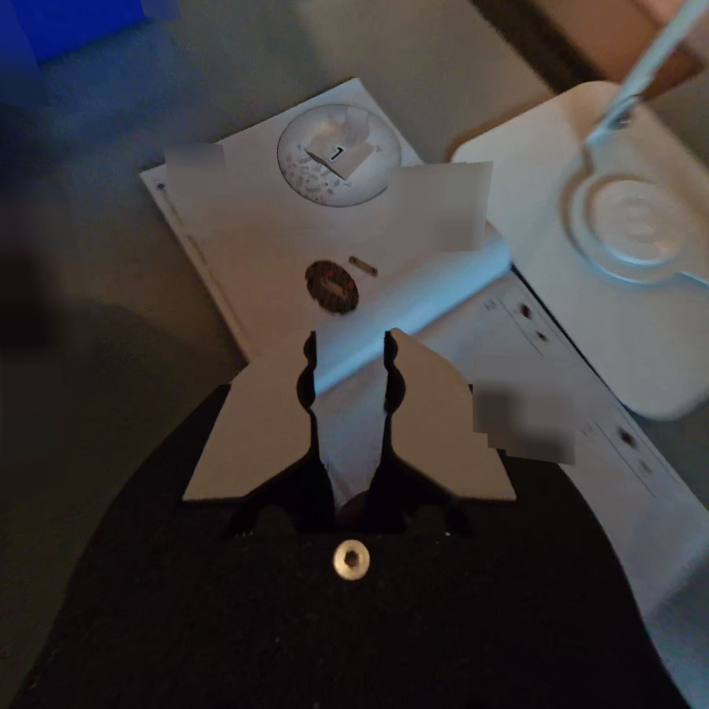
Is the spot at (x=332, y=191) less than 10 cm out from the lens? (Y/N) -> N
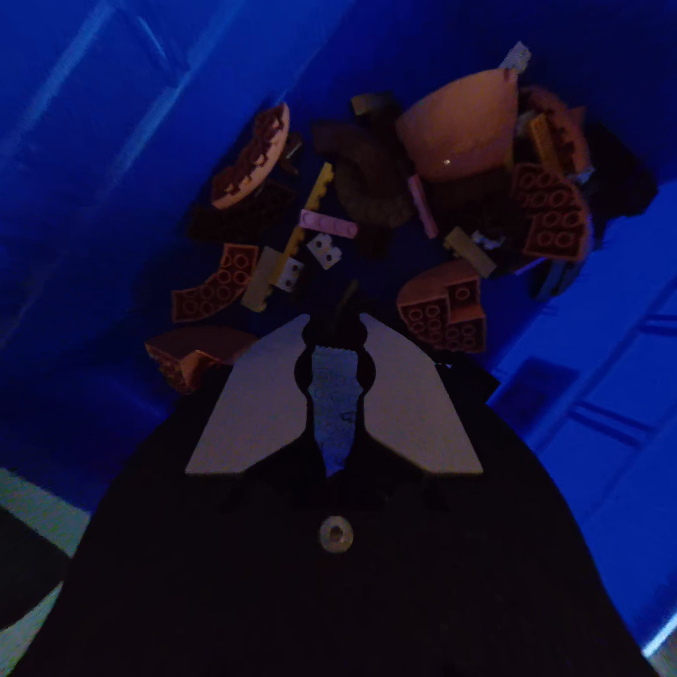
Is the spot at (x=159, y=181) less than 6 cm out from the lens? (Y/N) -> N
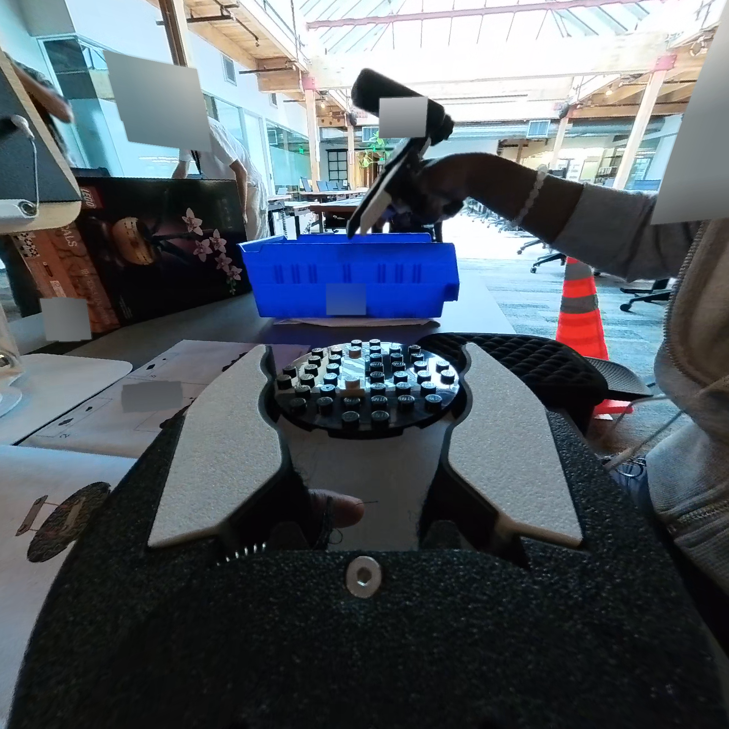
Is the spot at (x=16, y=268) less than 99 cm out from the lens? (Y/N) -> Y
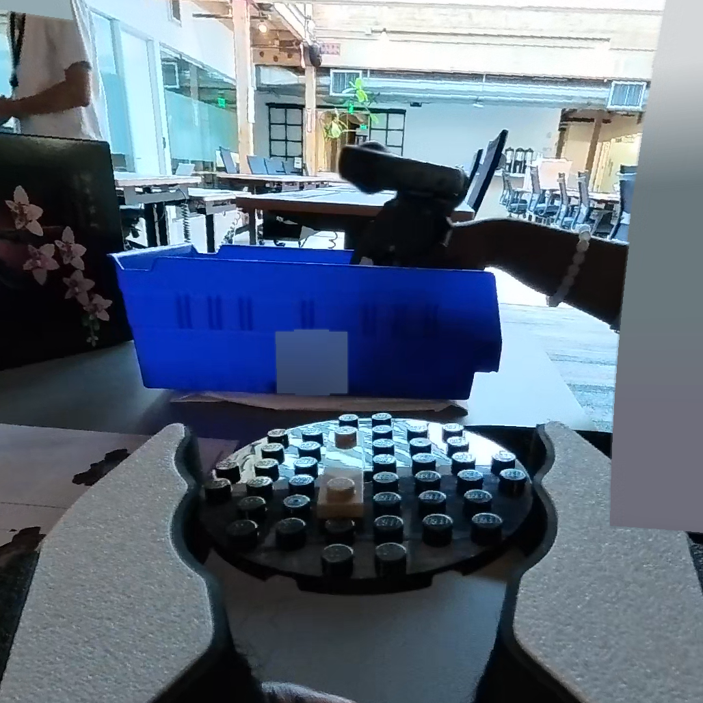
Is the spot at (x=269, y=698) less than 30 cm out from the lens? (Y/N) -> Y
